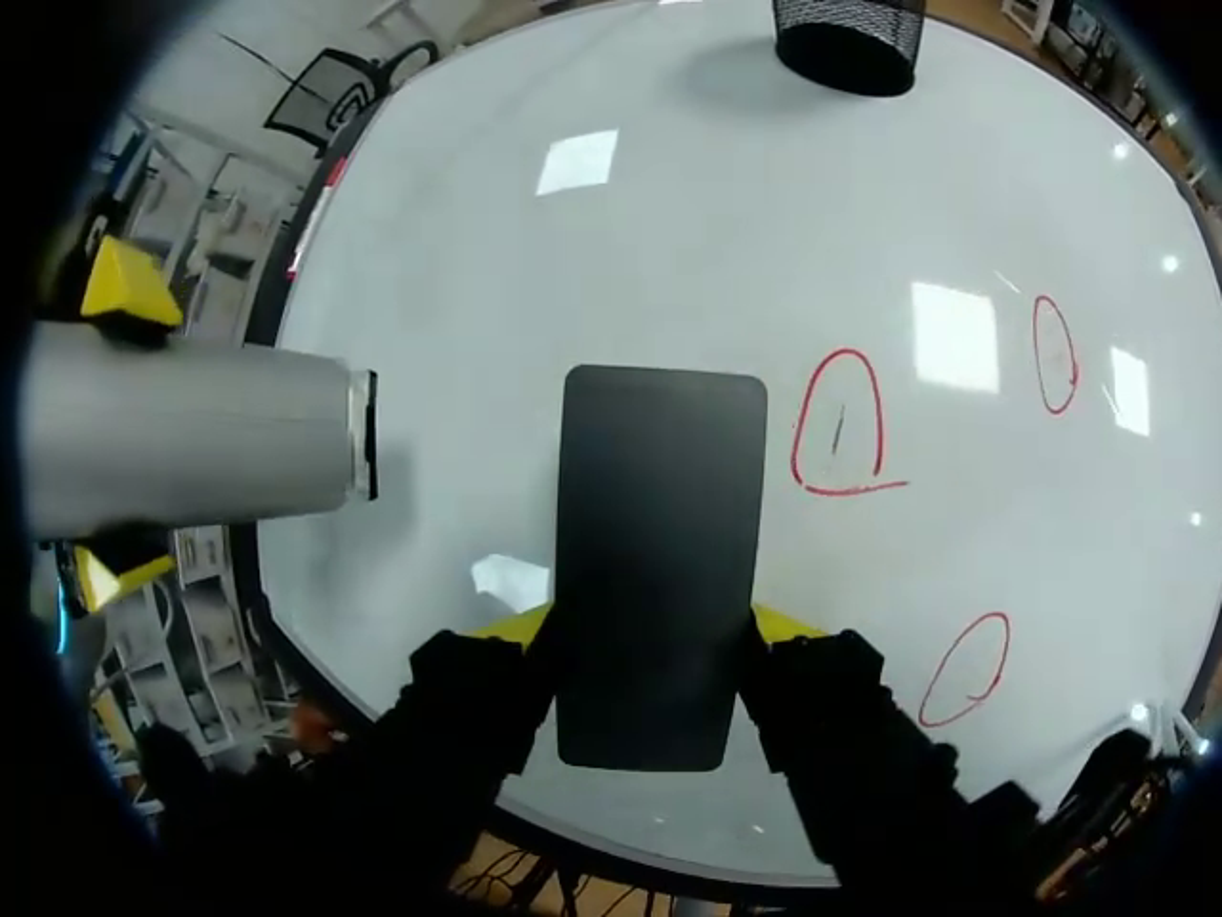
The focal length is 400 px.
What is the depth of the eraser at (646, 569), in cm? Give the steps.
Actual span ~ 4.4 cm
Edge pixels: (556, 564), (752, 576)
Span in pixels = sqrt((752 - 556)**2 + (576 - 564)**2) = 196 px
Depth = focal length * actual span / span in pixels = 400 * 4.4 / 196 = 9.0 cm
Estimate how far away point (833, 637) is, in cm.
7.8
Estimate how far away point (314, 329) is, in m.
0.218
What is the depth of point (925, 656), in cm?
11.0
